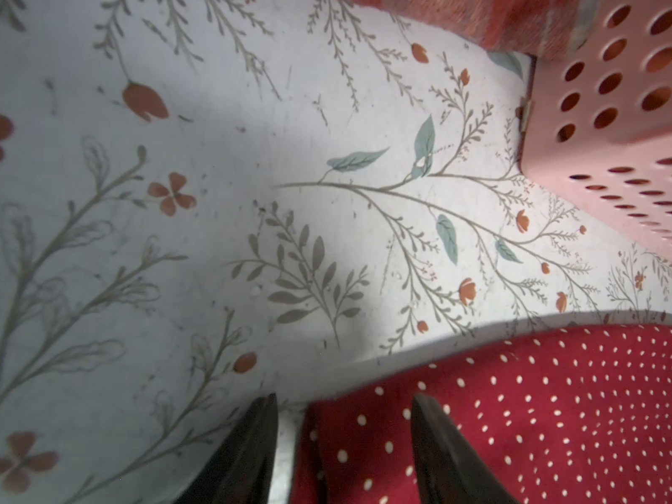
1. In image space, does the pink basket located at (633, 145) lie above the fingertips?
Yes.
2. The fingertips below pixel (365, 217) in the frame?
Yes.
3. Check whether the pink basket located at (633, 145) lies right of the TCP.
Yes.
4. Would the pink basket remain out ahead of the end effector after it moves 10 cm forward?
No.
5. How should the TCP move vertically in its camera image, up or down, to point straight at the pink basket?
Up.
